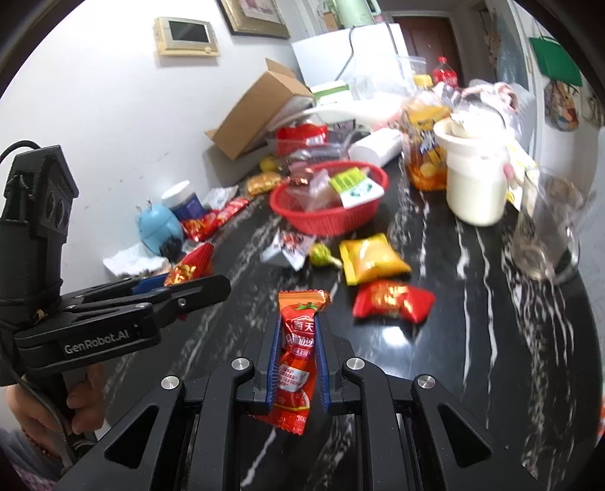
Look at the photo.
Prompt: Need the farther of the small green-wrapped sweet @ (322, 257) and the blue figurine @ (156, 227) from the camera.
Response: blue figurine

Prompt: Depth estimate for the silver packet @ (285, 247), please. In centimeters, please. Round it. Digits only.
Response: 30

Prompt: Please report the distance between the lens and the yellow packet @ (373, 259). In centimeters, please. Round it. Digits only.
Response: 24

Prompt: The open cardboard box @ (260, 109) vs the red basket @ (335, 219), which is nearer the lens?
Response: red basket

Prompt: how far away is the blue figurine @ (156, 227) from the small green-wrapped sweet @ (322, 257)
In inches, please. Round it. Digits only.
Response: 13

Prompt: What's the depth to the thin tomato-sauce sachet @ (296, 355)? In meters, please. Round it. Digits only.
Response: 0.11

